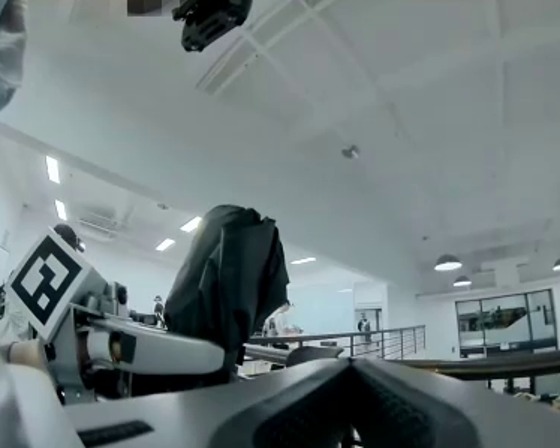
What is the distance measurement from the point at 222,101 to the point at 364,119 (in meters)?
1.784

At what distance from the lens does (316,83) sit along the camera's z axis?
2417 mm

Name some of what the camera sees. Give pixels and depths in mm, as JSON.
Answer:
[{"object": "umbrella", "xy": [225, 273], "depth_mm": 180}]

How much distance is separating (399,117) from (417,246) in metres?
3.957

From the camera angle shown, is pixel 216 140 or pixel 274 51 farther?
pixel 216 140

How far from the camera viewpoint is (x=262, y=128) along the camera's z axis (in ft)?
9.781

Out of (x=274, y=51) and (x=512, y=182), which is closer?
(x=274, y=51)

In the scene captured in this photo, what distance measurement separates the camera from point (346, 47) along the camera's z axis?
1962mm

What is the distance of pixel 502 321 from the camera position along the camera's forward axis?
412.3 centimetres

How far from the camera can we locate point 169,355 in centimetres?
15.1

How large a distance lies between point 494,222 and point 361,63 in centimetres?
469.6

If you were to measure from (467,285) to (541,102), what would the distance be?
5481mm

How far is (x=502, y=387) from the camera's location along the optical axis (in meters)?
3.907

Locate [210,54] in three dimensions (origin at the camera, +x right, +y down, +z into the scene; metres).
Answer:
(-0.793, -1.674, 2.105)

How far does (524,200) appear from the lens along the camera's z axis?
9.247 ft

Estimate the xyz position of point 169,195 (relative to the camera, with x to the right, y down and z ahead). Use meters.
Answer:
(-1.069, -0.277, 2.243)

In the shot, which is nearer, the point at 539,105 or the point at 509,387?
the point at 539,105

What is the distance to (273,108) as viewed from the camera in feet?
9.398
